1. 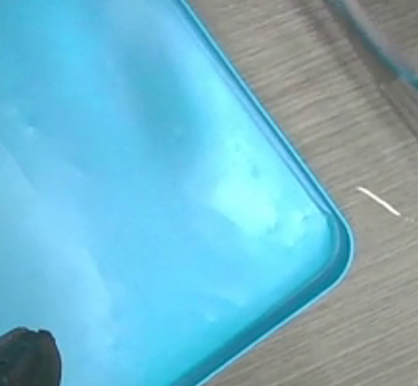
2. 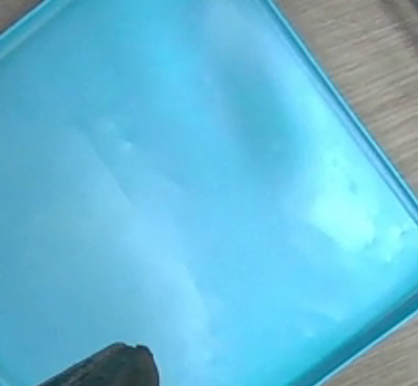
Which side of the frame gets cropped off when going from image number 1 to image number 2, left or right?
Right
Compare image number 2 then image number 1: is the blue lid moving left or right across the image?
Left
